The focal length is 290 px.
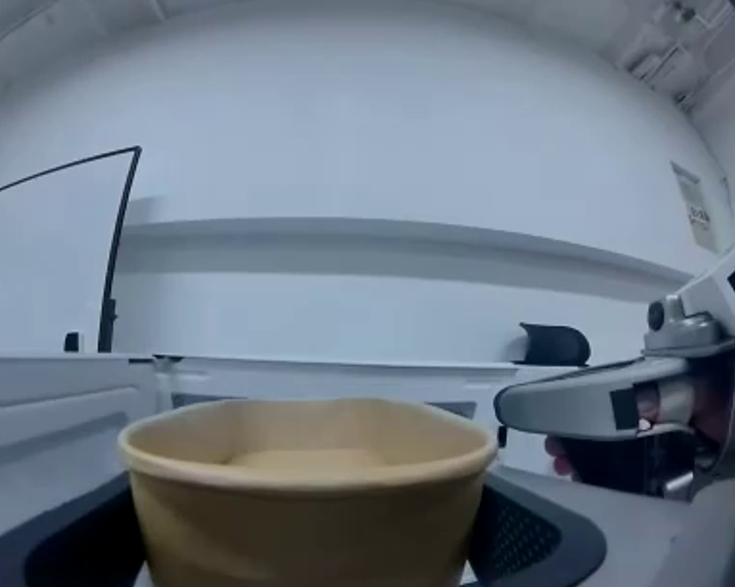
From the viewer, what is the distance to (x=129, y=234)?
3.215 ft

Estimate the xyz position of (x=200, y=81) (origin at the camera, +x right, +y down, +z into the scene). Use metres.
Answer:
(-0.752, -1.077, 1.130)

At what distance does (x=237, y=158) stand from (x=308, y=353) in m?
0.825

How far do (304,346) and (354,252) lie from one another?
1.383 ft

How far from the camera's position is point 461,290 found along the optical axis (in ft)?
3.921

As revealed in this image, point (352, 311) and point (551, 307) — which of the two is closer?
point (352, 311)

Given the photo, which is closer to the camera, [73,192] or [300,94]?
[73,192]

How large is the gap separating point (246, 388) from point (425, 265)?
1.047m

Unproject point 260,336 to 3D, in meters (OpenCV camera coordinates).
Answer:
(-0.406, 0.161, 1.040)

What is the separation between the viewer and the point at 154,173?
984 millimetres

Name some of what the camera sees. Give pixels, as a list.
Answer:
- container (304, 501)

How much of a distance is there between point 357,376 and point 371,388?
16 mm

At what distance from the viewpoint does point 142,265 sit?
1031 millimetres

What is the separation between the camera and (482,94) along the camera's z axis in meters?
1.284

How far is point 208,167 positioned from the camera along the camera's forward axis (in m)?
1.014

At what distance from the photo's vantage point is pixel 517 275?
125.0cm

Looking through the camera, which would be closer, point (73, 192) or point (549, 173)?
point (73, 192)

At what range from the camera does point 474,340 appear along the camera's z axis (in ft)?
3.798
